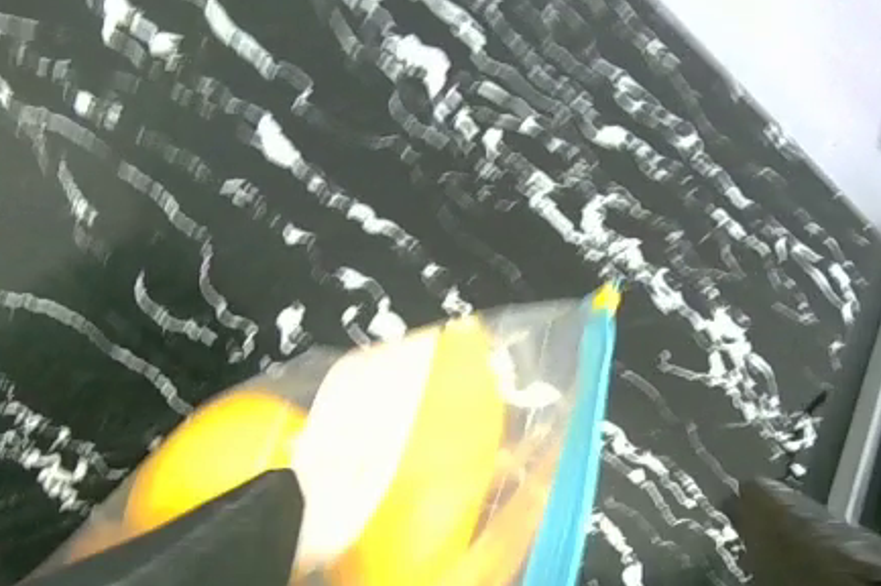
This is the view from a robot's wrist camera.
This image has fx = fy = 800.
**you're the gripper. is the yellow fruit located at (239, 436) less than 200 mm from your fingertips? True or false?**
True.

